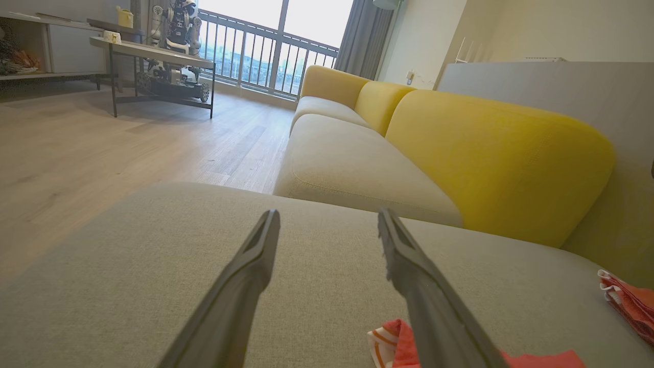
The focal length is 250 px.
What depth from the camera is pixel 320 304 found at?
0.873 ft

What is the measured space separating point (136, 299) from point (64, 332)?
0.05m

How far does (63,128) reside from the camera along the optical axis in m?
1.31

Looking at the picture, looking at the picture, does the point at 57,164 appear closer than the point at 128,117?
Yes

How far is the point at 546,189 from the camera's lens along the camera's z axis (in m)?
0.67

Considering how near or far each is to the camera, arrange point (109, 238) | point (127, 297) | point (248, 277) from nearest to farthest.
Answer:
1. point (248, 277)
2. point (127, 297)
3. point (109, 238)

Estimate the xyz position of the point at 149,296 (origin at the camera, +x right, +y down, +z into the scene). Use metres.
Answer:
(-0.169, 0.096, 0.231)

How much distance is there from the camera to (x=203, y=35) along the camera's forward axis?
3.44 m

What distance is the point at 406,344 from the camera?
0.686 feet

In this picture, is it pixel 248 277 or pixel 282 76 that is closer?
pixel 248 277

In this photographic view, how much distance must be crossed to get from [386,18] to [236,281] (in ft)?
13.37

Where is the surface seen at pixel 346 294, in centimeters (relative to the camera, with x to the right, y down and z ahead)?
(2.2, 11.4, 28.7)

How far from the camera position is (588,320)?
34.9cm

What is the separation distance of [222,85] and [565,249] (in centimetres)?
398.1

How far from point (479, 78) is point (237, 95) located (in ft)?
10.48

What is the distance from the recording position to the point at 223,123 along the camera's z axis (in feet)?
7.14

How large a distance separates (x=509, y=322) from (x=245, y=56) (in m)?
4.18

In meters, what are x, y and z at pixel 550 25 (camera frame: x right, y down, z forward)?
(1.157, -0.881, 1.221)

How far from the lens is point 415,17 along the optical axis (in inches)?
97.19

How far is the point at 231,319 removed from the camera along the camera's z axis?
0.06 m

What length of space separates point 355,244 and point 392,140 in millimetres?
1314

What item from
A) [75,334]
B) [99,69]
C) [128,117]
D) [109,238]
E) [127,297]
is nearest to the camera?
[75,334]

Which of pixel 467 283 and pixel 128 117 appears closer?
pixel 467 283
